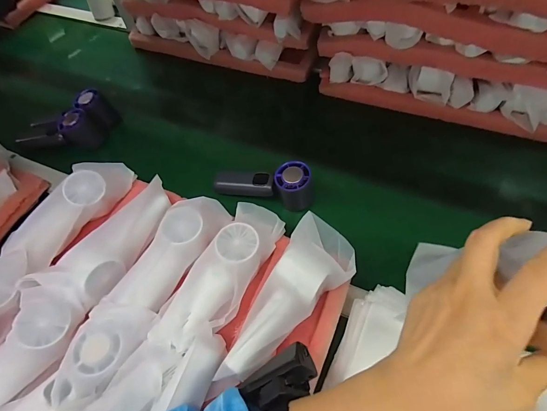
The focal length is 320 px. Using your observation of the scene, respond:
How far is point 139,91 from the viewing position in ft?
2.23

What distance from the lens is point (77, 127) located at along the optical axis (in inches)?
21.77

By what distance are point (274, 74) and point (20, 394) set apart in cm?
63.0

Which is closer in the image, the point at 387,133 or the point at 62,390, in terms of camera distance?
the point at 62,390

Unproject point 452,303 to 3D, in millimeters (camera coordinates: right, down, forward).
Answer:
(120, 65, 213)

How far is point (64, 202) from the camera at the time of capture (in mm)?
430

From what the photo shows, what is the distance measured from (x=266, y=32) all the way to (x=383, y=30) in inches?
8.42

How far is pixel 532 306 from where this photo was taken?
0.619 ft

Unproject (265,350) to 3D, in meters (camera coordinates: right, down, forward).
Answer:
(-0.009, 0.151, 0.332)

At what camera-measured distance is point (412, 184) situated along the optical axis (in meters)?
0.69

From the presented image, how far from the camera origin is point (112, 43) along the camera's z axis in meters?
0.96

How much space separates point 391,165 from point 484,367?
57.4cm

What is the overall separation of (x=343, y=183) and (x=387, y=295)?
0.24 metres

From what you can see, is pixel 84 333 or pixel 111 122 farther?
pixel 111 122

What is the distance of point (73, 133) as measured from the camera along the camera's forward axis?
21.98 inches

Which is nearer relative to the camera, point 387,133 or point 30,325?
point 30,325

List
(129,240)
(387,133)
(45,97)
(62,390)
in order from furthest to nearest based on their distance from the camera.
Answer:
(45,97) > (387,133) > (129,240) > (62,390)

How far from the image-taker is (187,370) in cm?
31.4

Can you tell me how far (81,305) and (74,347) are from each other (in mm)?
51

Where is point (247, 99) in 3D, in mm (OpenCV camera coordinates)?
(-59, -238, 717)

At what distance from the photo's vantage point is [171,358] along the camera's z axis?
0.33 meters

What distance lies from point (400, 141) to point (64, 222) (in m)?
0.64

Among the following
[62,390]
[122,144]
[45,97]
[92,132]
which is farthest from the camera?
[45,97]
